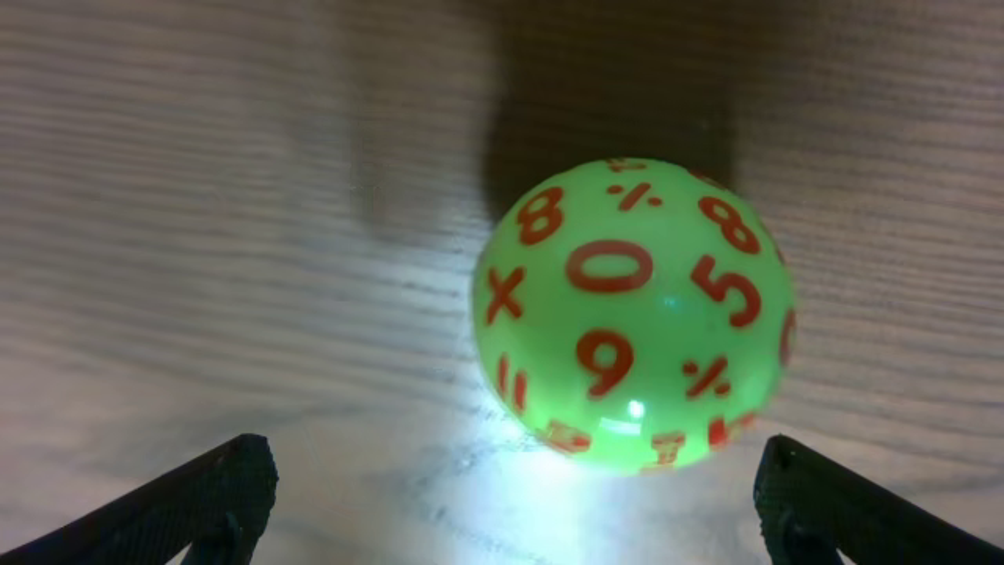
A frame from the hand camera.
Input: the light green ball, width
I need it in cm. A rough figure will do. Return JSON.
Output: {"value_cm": 6}
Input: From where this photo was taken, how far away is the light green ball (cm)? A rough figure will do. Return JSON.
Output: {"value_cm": 8}
